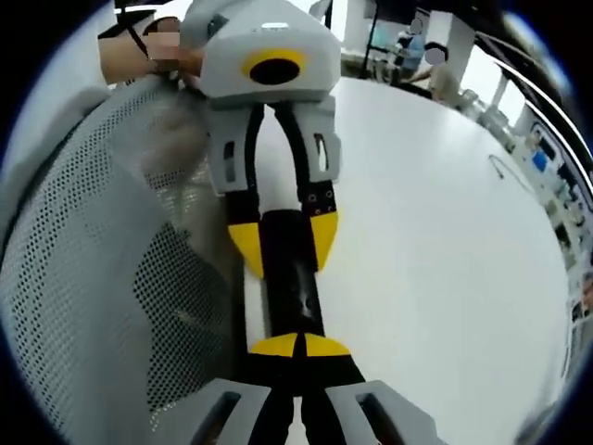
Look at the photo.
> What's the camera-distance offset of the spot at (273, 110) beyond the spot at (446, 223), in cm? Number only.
10.9
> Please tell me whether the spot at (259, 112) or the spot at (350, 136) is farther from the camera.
spot at (350, 136)
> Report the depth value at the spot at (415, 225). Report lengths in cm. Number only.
19.2
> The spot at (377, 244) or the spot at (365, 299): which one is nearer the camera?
spot at (365, 299)
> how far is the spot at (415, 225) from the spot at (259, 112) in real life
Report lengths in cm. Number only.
19.2
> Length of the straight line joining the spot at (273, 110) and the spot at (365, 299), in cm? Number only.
33.9
